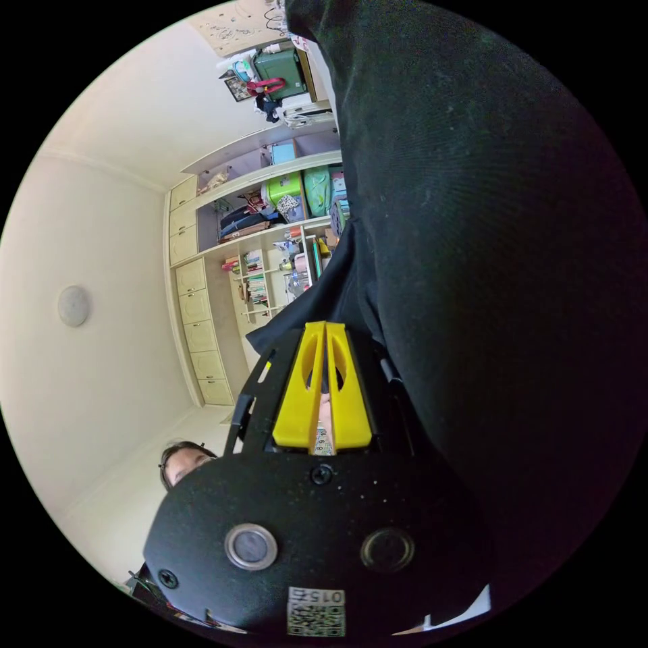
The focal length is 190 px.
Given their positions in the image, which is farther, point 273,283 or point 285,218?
point 273,283

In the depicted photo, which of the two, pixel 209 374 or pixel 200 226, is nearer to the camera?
pixel 200 226

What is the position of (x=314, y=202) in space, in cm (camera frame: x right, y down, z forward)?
(-12.9, -137.2, 179.2)

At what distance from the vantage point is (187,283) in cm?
222.1

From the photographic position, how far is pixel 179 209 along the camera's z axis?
1.81 m

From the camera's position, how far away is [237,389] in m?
2.86

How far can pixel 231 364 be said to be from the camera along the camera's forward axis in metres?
2.76

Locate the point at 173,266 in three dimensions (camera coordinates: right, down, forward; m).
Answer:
(-2.122, -0.877, 2.059)

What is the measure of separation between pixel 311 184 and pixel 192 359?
3.00m

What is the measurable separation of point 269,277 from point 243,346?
1.29 meters

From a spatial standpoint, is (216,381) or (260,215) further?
(216,381)

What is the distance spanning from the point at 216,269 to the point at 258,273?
63.0cm

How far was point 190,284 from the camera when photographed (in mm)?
2218

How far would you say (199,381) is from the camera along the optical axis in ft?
9.01

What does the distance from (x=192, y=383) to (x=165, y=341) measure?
0.80 meters

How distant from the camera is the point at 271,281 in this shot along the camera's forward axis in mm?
2551

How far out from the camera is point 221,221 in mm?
2084

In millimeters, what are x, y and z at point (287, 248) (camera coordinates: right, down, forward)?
(-472, -1012, 2199)

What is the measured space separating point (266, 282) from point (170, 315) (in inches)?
61.23

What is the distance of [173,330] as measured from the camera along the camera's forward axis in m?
2.33

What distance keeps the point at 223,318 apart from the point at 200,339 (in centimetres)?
48.2
